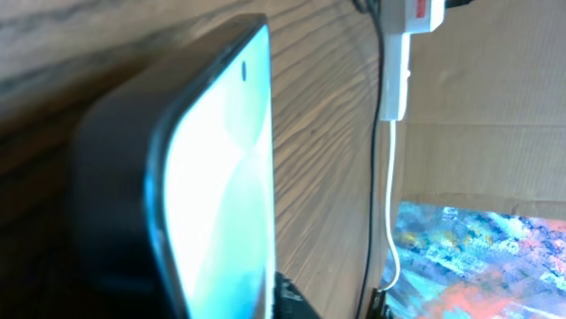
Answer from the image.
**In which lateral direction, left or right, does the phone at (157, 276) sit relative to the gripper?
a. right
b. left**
b

